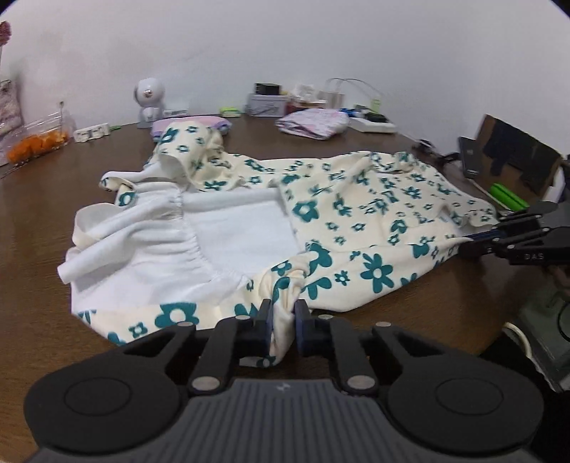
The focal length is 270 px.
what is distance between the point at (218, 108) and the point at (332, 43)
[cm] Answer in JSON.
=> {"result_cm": 42}
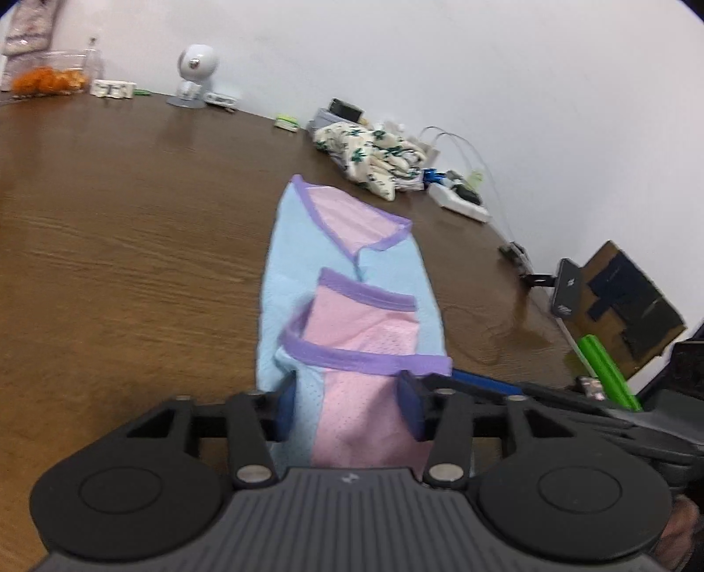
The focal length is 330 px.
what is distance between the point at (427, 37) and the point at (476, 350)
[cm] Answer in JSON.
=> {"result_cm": 71}
